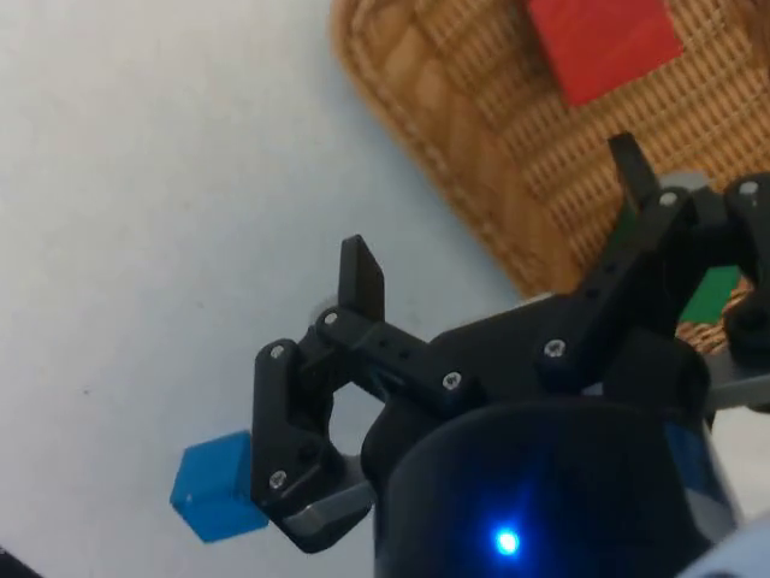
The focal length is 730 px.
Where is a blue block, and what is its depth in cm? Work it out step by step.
Position in the image: (209, 496)
Edges: (205, 443), (225, 537)
Span in the image = √((225 − 205)² + (537 − 443)²) = 96 px
Physical span ≈ 6.6 cm
Depth = focal length × physical span / span in the image = 730 × 6.6 / 96 = 50.2 cm
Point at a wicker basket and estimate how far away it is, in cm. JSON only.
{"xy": [452, 72], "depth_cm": 36.1}
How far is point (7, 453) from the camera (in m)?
0.534
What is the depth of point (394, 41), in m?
0.328
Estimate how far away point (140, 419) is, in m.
0.516
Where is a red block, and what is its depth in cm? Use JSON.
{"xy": [603, 45], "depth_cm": 29.3}
